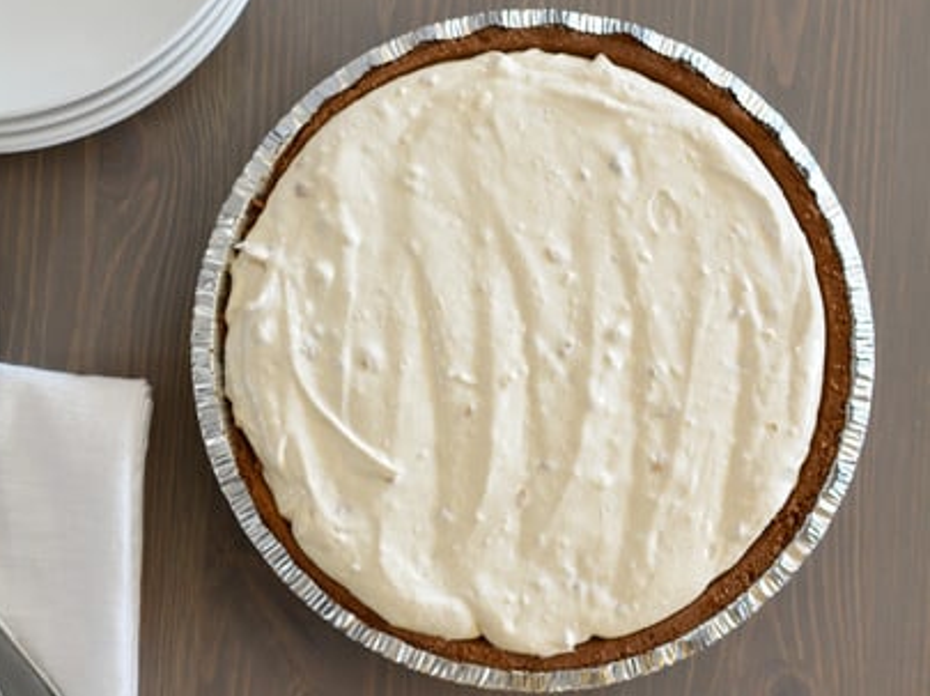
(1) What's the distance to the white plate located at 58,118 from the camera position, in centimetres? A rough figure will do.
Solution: 77
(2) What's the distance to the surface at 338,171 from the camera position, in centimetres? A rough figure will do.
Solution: 74
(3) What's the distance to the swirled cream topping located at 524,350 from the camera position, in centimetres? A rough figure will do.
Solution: 73
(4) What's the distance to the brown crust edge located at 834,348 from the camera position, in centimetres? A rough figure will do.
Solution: 74
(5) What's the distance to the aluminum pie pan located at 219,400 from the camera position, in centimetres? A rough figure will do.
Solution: 75
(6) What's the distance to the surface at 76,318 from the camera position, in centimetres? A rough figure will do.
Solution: 80
